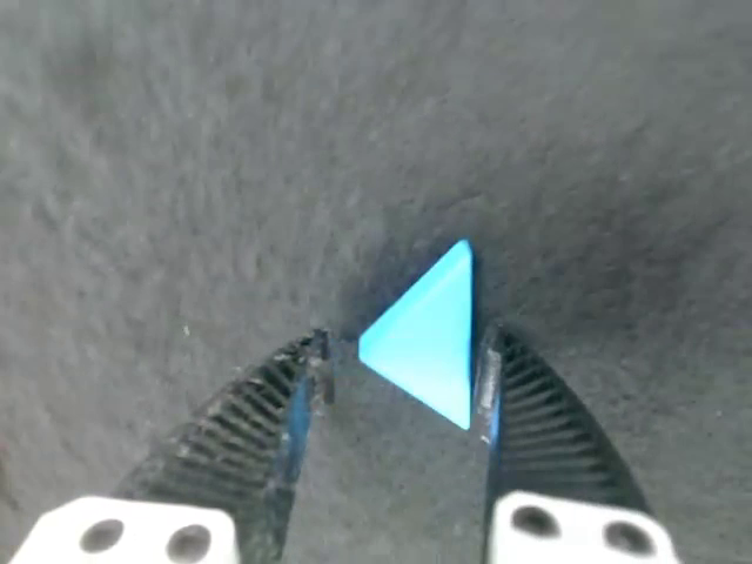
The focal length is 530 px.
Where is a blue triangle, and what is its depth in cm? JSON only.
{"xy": [416, 346], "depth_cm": 11.3}
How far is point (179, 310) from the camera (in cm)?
12.6
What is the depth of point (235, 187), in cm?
10.9
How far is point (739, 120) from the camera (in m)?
0.097
